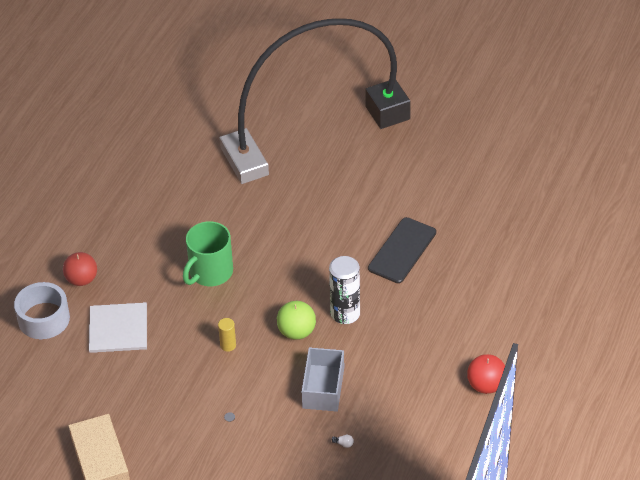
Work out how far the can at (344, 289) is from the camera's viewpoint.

about 3.42 m

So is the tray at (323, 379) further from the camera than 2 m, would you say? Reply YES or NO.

YES

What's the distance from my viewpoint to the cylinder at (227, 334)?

about 3.43 m

